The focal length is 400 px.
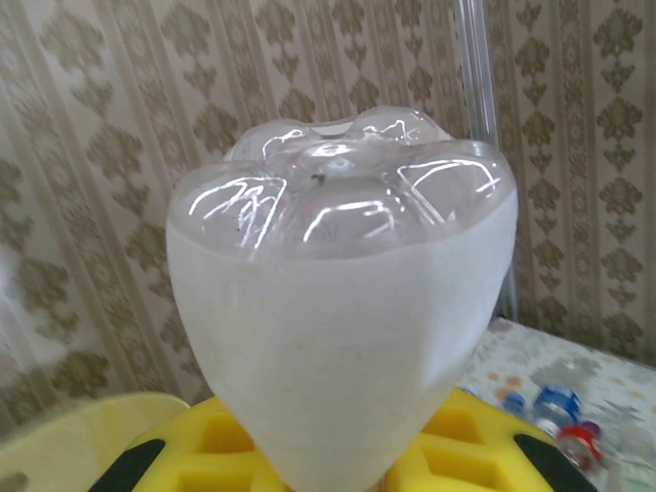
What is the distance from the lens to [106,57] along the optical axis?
1.657 ft

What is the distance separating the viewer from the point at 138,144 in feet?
1.765

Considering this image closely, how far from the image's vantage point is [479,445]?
61mm

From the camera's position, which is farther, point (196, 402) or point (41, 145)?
point (196, 402)

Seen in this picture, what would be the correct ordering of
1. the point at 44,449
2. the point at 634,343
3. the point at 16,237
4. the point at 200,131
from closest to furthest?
the point at 44,449 → the point at 16,237 → the point at 200,131 → the point at 634,343

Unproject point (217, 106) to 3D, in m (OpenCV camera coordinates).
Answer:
(-0.168, -0.207, 0.586)

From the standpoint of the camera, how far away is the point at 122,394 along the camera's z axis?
0.570 m

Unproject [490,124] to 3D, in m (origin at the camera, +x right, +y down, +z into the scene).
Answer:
(0.344, -0.265, 0.860)

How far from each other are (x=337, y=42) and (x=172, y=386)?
24.45 inches

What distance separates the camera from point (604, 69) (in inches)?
25.95

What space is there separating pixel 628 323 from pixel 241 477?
0.932 m

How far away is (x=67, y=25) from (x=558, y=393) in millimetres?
844

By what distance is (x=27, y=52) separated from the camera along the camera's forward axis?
464 mm

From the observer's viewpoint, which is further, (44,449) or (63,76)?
(63,76)

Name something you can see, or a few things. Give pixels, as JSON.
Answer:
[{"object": "bottle", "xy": [343, 308]}]

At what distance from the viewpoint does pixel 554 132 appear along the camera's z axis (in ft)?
2.497

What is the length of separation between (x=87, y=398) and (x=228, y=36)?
55.1 centimetres

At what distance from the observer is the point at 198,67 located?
565 mm
